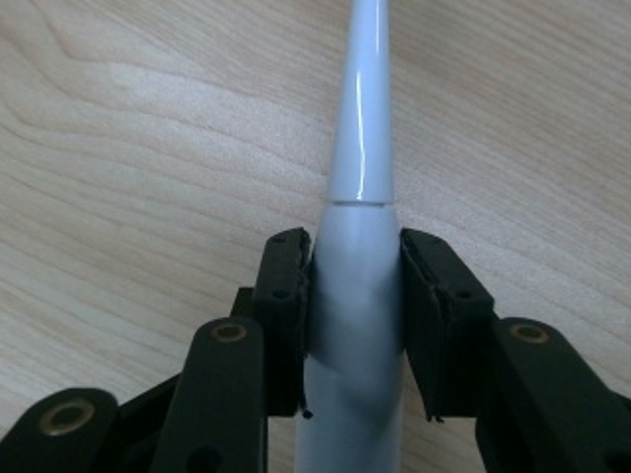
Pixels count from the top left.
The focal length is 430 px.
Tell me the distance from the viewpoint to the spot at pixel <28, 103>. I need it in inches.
5.1 inches

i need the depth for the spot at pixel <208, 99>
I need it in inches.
5.0 inches

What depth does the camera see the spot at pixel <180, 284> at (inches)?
5.0 inches

